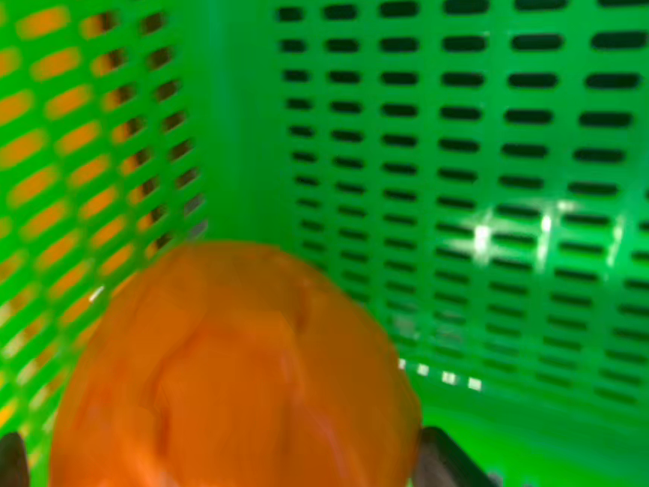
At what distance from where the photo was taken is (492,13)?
0.098 metres

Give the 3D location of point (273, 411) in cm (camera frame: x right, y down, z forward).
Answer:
(-1.0, 2.8, 9.6)

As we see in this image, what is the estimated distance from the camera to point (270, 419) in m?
0.096

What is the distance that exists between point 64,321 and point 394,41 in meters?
0.093

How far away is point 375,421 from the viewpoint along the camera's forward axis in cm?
10.1

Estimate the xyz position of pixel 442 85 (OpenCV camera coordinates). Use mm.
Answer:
(23, -31, 109)

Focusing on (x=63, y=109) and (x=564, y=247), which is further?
(x=564, y=247)

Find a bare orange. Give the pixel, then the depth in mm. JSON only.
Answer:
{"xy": [228, 419], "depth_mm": 94}

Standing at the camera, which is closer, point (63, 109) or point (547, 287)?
point (63, 109)

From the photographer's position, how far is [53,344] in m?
0.107

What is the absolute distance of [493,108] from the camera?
10.8 cm

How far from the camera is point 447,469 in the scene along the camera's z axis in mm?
95

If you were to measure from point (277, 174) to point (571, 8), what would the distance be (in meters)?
0.070

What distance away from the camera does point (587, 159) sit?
0.360 ft

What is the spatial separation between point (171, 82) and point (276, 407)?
0.237 feet

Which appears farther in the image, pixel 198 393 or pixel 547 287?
pixel 547 287

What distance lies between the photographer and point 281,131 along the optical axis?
0.126m

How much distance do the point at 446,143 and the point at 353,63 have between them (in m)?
0.026
